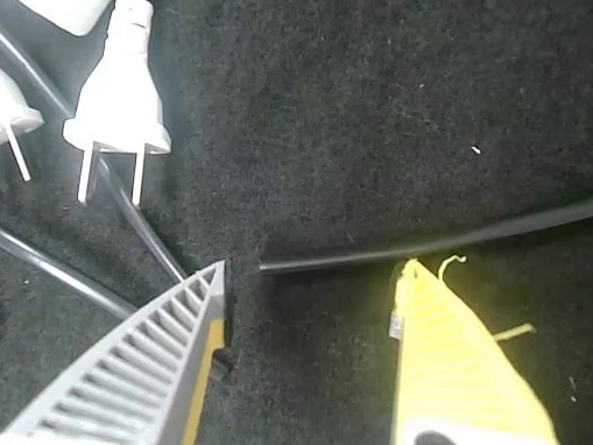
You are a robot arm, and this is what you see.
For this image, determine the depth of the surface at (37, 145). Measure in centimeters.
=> approx. 14.1 centimeters
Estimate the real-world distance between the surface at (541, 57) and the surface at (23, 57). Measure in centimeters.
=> approx. 12.7 centimeters
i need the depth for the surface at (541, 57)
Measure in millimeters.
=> approx. 122 millimeters
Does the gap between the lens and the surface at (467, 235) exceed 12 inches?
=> no
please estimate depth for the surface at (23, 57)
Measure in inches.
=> approx. 5.3 inches
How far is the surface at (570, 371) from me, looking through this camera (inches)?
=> approx. 4.8 inches
